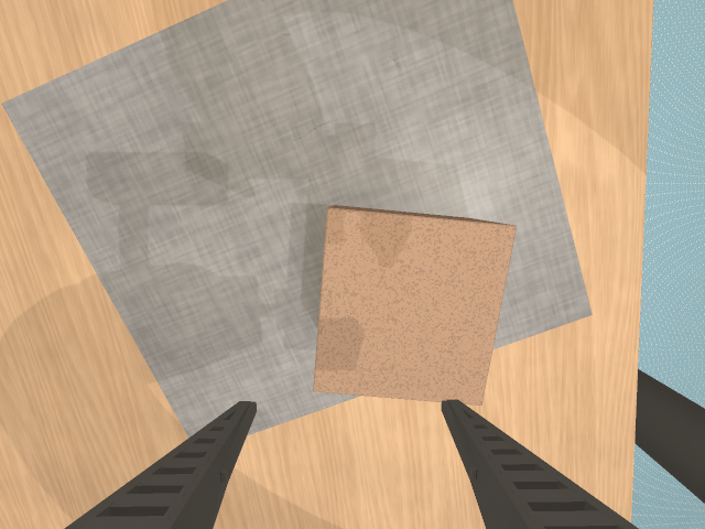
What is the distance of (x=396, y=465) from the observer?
298mm

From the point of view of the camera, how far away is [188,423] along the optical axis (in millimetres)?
289

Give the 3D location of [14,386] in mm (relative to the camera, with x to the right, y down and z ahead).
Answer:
(-293, 106, 281)

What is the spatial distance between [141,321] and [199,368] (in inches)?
2.44

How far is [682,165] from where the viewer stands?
1050mm

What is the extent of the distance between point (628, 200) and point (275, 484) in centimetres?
38.6

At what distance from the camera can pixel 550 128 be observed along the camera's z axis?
240mm

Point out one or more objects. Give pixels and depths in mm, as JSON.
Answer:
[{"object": "box", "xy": [409, 304], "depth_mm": 187}]

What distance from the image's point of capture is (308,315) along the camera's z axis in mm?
269

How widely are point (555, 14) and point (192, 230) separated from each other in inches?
12.09

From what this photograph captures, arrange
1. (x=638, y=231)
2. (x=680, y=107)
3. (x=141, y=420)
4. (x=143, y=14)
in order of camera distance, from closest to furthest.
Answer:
1. (x=143, y=14)
2. (x=638, y=231)
3. (x=141, y=420)
4. (x=680, y=107)

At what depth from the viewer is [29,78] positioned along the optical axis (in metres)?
0.23

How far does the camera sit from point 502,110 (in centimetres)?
23.7

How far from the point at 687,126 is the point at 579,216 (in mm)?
1242

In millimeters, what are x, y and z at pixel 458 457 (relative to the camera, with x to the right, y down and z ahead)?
(97, 177, 297)

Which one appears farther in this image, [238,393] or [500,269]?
[238,393]

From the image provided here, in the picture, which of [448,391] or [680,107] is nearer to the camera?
[448,391]

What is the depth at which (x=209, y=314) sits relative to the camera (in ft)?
0.88
